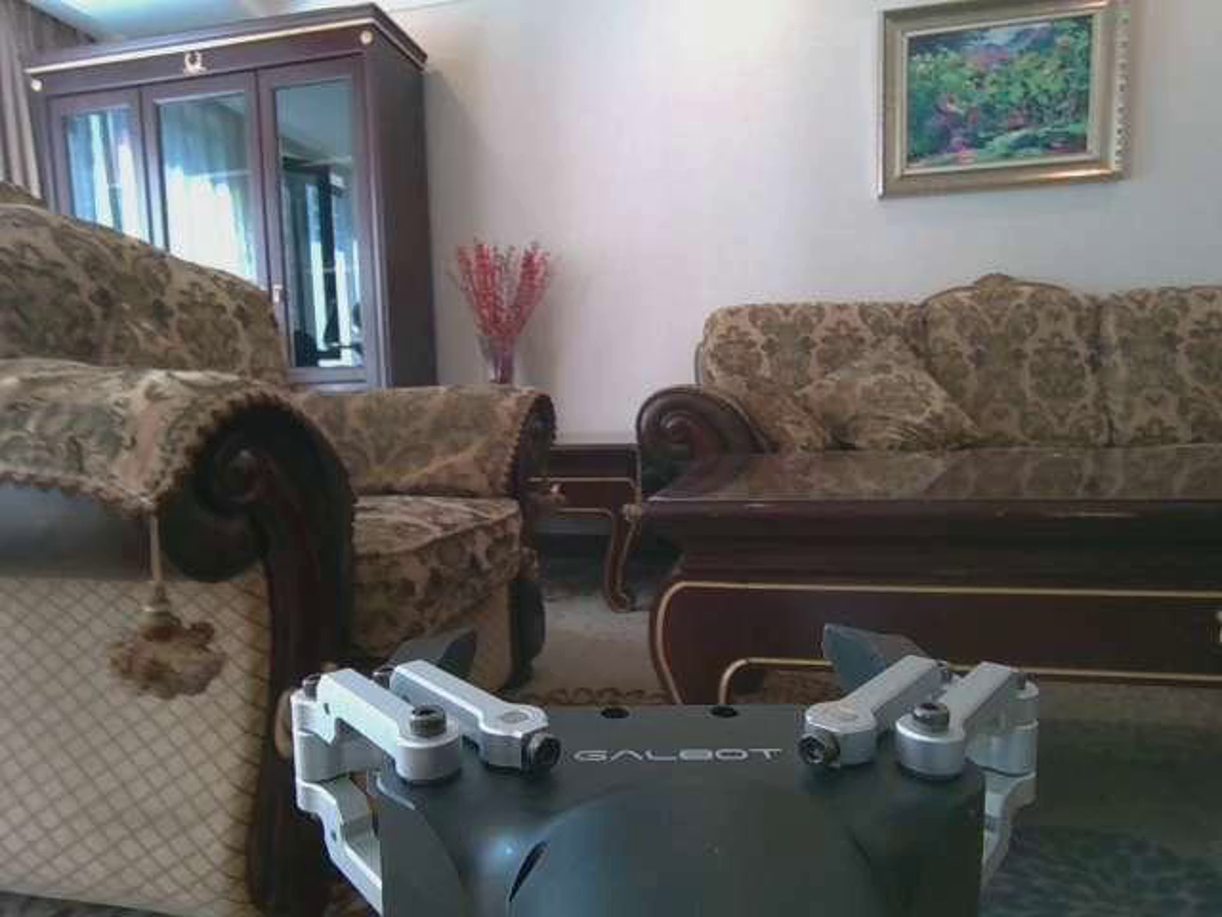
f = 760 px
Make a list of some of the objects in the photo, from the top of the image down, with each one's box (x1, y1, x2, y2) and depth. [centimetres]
- gold framed painting: [878, 0, 1130, 197]; 266.3 cm
- beige curtain: [0, 0, 92, 197]; 298.0 cm
- dark wooden cabinet: [27, 6, 435, 388]; 286.0 cm
- patterned armchair: [0, 185, 554, 915]; 71.2 cm
- patterned cushion: [0, 206, 286, 384]; 126.2 cm
- red flower bouquet: [451, 241, 552, 384]; 299.0 cm
- patterned cushion: [926, 275, 1109, 445]; 243.1 cm
- patterned sofa: [638, 275, 1222, 472]; 244.4 cm
- patterned cushion: [1100, 287, 1222, 445]; 232.8 cm
- glass vase: [479, 336, 516, 386]; 294.1 cm
- patterned cushion: [810, 338, 980, 451]; 231.7 cm
- patterned cushion: [0, 359, 306, 514]; 67.4 cm
- patterned cushion: [298, 386, 554, 497]; 159.2 cm
- wooden side table: [546, 436, 642, 609]; 222.0 cm
- patterned cushion: [351, 495, 521, 659]; 108.9 cm

